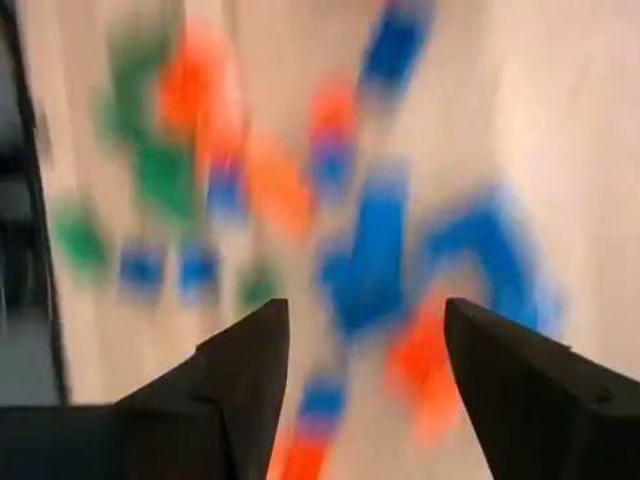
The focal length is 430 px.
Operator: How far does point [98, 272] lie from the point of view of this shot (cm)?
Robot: Approximately 41.7 centimetres
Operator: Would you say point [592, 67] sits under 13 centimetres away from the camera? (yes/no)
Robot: No
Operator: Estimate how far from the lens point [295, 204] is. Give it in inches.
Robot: Approximately 13.8 inches
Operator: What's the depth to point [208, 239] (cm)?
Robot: Approximately 37.7 centimetres
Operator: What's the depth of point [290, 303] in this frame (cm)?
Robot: Approximately 35.6 centimetres
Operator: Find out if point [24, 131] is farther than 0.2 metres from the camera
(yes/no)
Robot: Yes
